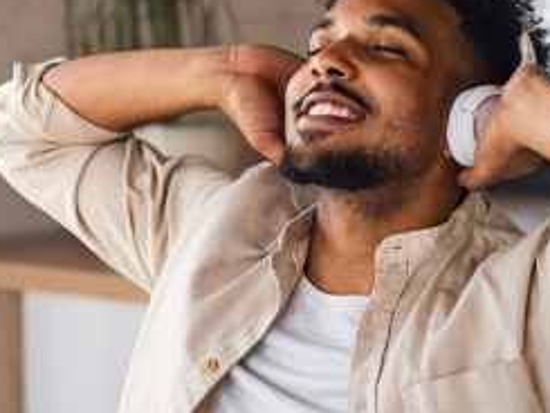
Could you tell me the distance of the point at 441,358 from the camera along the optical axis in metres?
1.34

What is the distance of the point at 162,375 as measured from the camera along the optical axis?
1.50 meters

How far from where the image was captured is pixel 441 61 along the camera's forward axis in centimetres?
148

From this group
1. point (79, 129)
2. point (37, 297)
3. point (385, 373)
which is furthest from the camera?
point (37, 297)

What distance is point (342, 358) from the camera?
141cm

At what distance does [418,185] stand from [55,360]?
125 centimetres

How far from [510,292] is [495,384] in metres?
0.09

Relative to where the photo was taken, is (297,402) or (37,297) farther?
(37,297)

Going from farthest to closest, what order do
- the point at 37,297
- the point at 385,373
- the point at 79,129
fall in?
the point at 37,297, the point at 79,129, the point at 385,373

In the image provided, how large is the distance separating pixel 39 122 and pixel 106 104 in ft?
0.27

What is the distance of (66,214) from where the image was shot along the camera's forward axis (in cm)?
171

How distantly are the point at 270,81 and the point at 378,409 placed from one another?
0.45m

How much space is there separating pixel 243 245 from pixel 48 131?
0.30 m

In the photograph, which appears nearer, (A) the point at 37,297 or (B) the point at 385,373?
(B) the point at 385,373

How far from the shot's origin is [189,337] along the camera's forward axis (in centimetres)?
146

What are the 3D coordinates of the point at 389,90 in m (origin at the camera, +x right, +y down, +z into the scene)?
(0.12, -0.12, 1.44)

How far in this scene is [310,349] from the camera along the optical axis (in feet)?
4.72

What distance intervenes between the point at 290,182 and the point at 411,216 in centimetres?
17

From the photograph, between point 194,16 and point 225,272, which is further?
point 194,16

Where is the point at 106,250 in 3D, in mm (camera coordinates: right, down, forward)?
(-206, 54, 1735)

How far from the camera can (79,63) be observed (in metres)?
1.70

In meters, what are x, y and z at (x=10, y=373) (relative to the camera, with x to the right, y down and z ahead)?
(-0.49, 0.31, 2.62)

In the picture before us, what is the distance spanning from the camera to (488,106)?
142cm
